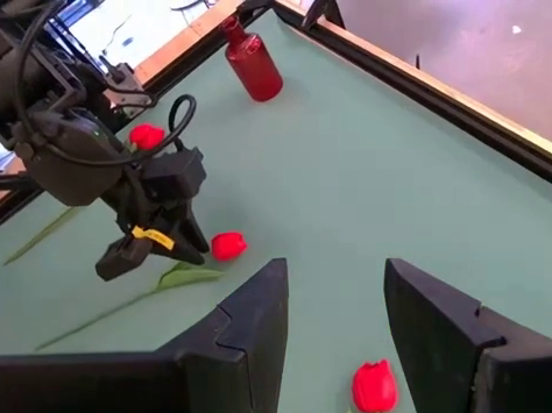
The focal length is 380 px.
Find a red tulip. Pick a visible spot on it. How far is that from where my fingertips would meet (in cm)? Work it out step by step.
Where the fingertips would meet: pixel (345, 274), depth: about 10.9 cm
Red tulip: pixel (375, 384), depth: about 34.2 cm
Forward = object depth - fingertip depth = 34.2 - 10.9 = 23.3 cm
Right of the fingertips: about 5.0 cm
Down from the fingertips: about 14.0 cm
Straight-line distance = sqrt(forward^2 + right^2 + down^2) = sqrt(23.3^2 + 5.0^2 + 14.0^2) = 27.6 cm
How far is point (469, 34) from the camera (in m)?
1.699
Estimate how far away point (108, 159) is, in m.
0.315
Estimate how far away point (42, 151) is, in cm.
28.7
